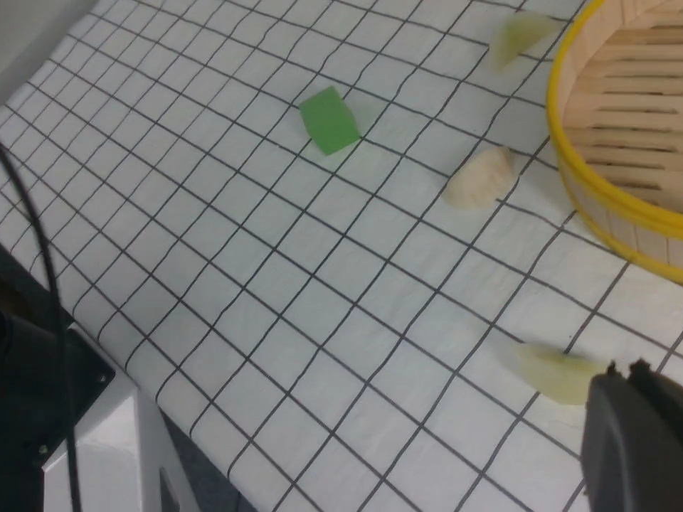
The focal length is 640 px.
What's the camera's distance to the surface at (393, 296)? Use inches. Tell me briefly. Estimated at 17.8in.
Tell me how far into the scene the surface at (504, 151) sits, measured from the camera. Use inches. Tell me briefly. Roughly 17.9in.
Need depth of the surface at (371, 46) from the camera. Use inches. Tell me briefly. Roughly 23.3in from the viewpoint.
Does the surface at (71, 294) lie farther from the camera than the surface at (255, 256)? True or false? True
